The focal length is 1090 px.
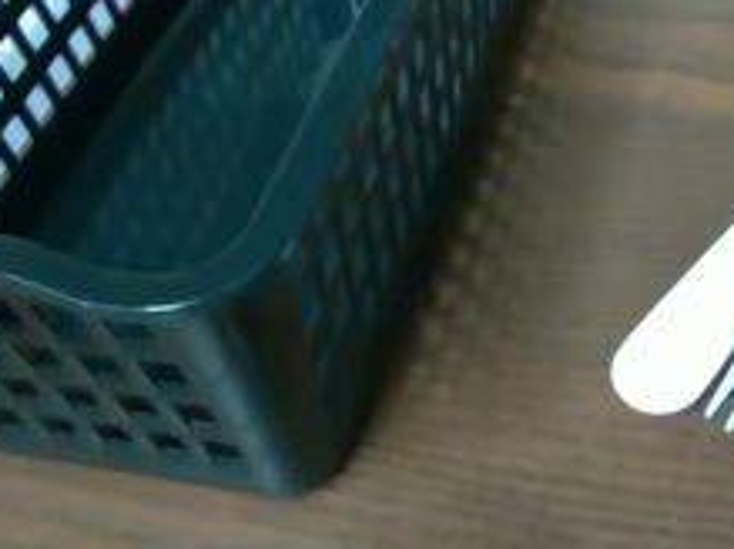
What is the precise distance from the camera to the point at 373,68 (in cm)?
20.1

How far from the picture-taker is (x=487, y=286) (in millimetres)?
273

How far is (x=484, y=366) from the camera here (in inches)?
10.09

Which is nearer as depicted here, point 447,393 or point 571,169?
point 447,393

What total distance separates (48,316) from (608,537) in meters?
0.115

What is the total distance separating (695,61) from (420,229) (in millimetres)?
110

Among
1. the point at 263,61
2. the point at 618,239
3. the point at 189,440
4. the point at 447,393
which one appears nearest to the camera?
the point at 189,440

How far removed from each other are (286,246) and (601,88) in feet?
0.556

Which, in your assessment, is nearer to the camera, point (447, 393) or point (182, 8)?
point (447, 393)

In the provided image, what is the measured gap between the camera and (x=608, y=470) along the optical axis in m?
0.231

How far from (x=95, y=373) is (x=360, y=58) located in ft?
0.241

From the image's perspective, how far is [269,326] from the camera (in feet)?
0.624

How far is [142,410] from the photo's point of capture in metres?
0.219

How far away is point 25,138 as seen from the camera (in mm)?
312

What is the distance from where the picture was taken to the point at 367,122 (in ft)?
0.676

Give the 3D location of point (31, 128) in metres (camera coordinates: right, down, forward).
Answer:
(-0.084, -0.037, 0.312)

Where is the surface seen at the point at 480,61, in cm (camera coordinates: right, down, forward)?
(3.1, -5.6, 29.2)

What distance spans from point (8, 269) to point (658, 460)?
0.438 feet

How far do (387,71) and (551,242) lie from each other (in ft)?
0.274

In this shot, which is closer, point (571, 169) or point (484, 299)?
point (484, 299)

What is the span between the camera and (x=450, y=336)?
10.42 inches

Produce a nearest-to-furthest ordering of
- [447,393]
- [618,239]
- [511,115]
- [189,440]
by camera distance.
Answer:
1. [189,440]
2. [447,393]
3. [618,239]
4. [511,115]

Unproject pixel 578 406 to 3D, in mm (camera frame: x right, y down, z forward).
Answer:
(48, 30, 244)
